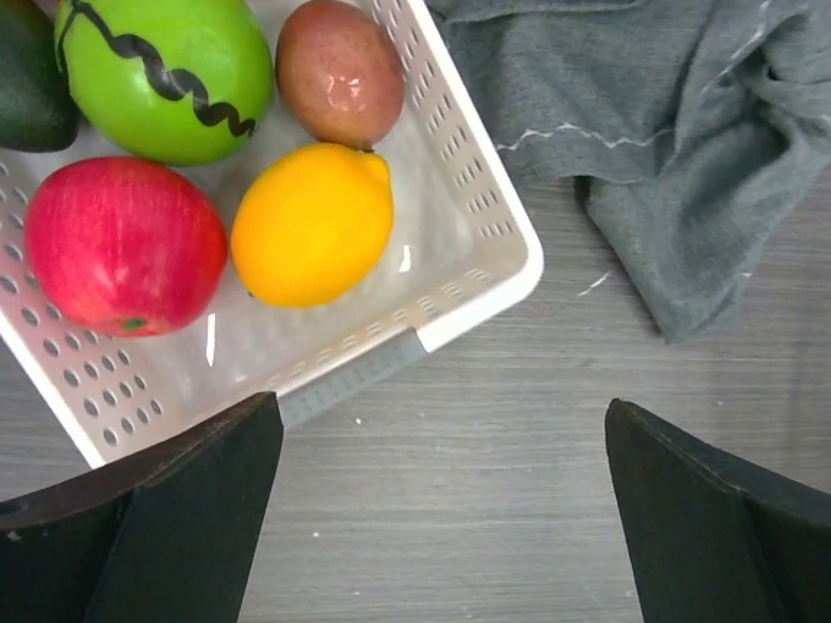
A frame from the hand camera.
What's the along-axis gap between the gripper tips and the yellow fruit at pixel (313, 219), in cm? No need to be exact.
11

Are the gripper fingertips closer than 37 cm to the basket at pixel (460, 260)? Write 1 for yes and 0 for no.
1

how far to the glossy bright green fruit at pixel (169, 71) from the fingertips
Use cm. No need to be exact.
17

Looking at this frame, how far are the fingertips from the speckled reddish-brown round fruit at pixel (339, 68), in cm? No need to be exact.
17

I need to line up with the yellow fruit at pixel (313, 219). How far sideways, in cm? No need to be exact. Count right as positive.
-6

